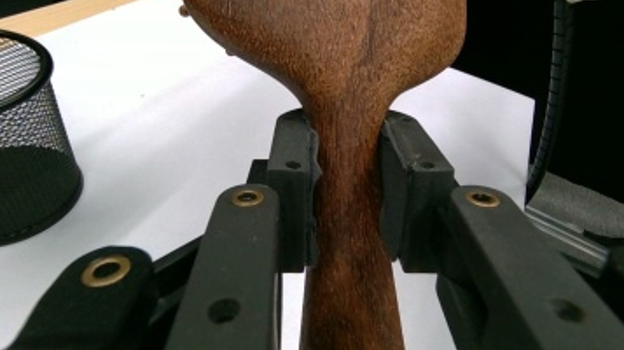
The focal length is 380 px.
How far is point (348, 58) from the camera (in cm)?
8.6
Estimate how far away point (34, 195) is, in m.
0.22
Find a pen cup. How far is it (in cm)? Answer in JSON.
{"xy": [14, 172], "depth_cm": 20.5}
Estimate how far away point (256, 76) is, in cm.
41.0
